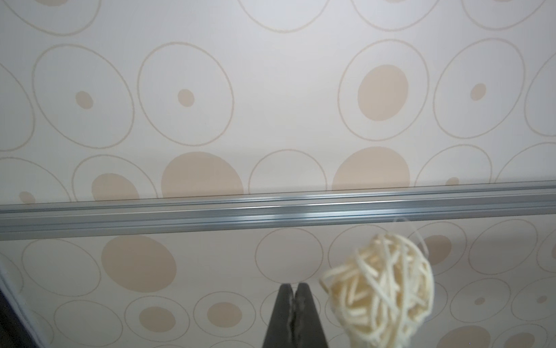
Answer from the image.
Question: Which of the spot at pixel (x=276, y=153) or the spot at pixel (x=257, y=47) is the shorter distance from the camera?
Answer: The spot at pixel (x=257, y=47).

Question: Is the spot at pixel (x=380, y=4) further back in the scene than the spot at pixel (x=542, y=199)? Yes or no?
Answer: No.

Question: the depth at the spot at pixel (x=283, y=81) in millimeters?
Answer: 248 mm.

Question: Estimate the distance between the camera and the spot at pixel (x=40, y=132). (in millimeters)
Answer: 280 mm.

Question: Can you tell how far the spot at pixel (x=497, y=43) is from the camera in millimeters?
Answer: 224 mm.

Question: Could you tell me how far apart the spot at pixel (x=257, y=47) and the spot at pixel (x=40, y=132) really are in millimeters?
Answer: 267 mm.

